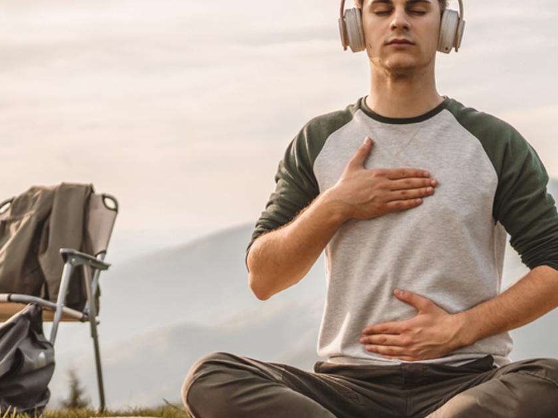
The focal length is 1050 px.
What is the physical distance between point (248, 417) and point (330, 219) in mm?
576

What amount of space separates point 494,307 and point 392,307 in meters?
0.27

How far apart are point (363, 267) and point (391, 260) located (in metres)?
0.09

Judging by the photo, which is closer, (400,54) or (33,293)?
(400,54)

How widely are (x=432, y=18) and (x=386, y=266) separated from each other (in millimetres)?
712

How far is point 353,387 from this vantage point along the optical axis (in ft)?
9.36

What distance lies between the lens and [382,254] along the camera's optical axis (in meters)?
2.89

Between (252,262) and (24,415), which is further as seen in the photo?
(24,415)

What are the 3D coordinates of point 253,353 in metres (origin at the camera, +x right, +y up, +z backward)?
(-0.07, -0.41, -3.01)

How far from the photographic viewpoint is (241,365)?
2752 millimetres

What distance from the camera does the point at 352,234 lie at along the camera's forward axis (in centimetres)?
293

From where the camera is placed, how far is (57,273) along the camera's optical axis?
593 centimetres

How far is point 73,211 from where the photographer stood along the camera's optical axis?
612 centimetres

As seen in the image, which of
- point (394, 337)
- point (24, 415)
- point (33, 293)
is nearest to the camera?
point (394, 337)

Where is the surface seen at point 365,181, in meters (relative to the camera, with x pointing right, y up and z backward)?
(0.23, 0.07, -2.84)

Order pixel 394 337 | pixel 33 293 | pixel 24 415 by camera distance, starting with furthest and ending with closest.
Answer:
pixel 33 293, pixel 24 415, pixel 394 337

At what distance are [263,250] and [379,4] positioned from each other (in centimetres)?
76

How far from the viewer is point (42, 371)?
16.2 feet

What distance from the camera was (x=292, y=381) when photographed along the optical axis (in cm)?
282

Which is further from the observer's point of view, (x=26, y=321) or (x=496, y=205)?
(x=26, y=321)

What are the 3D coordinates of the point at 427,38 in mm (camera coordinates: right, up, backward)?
(413, 477, -2962)

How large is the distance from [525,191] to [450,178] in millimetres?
210

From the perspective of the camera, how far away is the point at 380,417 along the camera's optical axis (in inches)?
112
